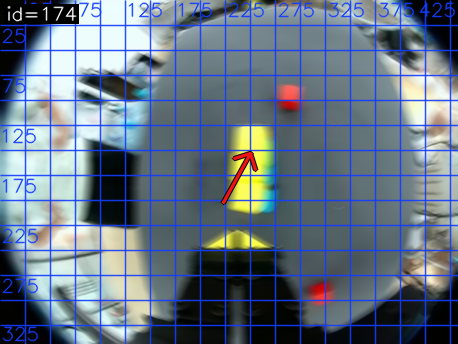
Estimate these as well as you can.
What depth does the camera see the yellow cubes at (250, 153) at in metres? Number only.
0.156
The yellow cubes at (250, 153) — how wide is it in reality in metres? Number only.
0.035
